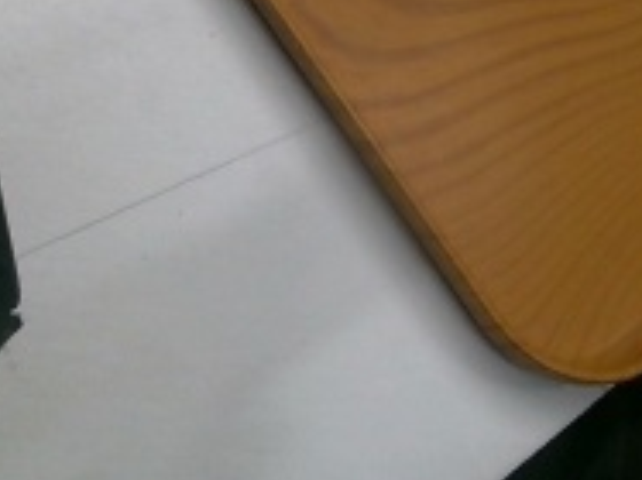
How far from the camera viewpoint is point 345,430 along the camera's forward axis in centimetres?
17.9

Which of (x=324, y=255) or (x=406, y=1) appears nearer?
(x=324, y=255)

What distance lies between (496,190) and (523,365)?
0.054 m

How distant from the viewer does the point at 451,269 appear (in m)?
0.198

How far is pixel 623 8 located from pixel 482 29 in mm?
63

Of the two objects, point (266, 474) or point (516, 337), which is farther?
point (516, 337)

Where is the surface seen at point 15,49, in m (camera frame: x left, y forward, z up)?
(0.081, 0.197, 0.051)

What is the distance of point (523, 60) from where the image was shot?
24.5cm

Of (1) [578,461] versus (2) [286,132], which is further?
(1) [578,461]

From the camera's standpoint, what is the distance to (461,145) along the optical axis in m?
0.222

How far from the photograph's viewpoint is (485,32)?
9.64 inches

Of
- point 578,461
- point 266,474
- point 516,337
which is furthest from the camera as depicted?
point 578,461

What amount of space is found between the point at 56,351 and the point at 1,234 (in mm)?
87

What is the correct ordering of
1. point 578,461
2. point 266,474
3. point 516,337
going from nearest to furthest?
point 266,474, point 516,337, point 578,461

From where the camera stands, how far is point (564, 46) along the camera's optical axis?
253 mm

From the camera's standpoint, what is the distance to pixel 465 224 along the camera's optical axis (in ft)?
0.692

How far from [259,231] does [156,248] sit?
2.7cm

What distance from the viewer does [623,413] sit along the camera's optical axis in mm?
256

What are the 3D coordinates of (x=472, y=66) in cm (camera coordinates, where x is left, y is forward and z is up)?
(-4.8, 23.7, 5.5)

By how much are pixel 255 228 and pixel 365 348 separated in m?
0.042

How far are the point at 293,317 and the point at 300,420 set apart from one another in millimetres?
26

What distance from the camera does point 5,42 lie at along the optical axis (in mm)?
197

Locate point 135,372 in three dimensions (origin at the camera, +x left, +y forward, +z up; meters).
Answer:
(0.042, 0.171, -0.030)
